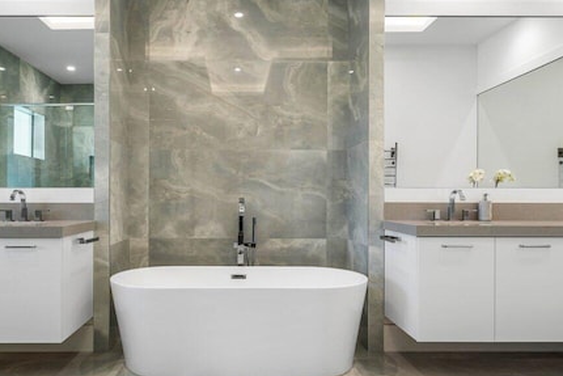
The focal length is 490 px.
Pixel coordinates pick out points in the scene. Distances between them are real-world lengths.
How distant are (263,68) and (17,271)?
7.63 ft

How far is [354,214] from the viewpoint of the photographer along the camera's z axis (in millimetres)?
3697

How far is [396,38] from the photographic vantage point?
3512 mm

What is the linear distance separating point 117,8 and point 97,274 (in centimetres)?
187

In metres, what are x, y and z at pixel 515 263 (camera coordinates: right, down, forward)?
(1.34, 0.44, 2.88)

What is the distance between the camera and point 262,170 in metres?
3.88

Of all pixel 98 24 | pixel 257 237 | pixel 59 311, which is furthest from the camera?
pixel 257 237

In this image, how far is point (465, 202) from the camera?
3553 mm

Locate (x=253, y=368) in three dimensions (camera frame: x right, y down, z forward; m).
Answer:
(-0.16, 1.05, 2.77)

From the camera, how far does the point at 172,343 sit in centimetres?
272

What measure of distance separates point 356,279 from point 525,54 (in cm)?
200

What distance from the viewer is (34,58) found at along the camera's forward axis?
3.35 metres

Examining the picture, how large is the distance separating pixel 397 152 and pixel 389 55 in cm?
68

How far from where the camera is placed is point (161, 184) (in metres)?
3.80

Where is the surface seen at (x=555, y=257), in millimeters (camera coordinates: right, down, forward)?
(1577, 404, 2902)

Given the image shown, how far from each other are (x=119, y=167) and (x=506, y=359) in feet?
9.73

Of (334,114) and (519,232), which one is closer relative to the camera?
(519,232)

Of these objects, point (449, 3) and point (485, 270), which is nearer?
point (485, 270)

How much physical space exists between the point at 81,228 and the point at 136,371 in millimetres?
933

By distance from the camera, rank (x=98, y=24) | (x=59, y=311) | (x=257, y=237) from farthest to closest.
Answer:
1. (x=257, y=237)
2. (x=98, y=24)
3. (x=59, y=311)

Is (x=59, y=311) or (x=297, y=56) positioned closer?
(x=59, y=311)

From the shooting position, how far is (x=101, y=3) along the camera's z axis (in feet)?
10.6

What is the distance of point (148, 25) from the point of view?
3809mm
